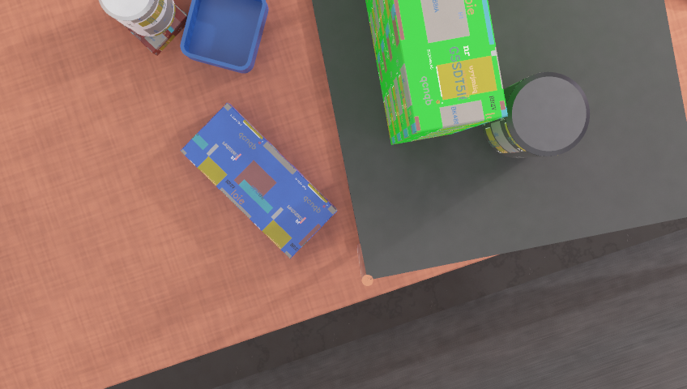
How far would I have to move to get from the box seen at [258, 180] to the can seen at [540, 117] in a straight line in cm? Spell it out.
forty-nine centimetres

what depth is the box seen at [258, 180] at
(in cm) Spell it out.
one hundred seven centimetres

Report the depth value at the can seen at [540, 117]. (in cm) Spell it out.
sixty-five centimetres

How far is the spot at [411, 57] to the spot at [226, 5] in cm? Spell it out.
sixty-four centimetres

